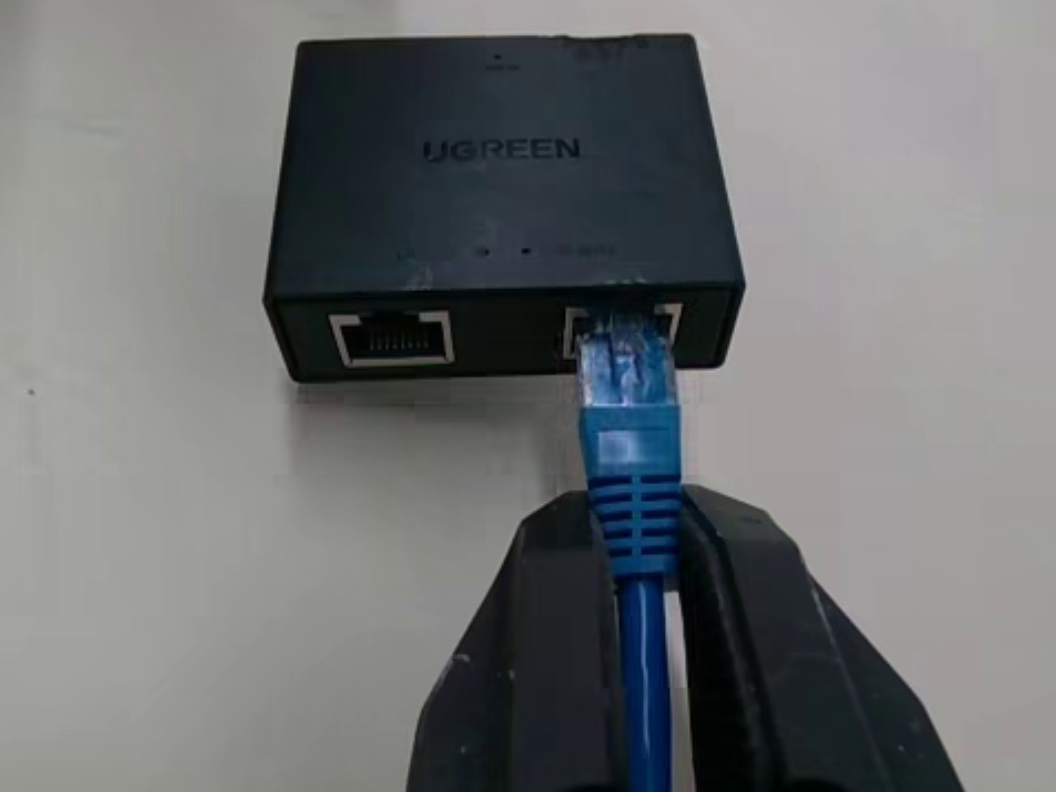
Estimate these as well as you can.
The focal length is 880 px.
- Any idea how wide the small black box located at (x=491, y=189) is?
- My estimate is 56 mm.
- Range to the small black box located at (x=491, y=189)?
- Its depth is about 108 mm.
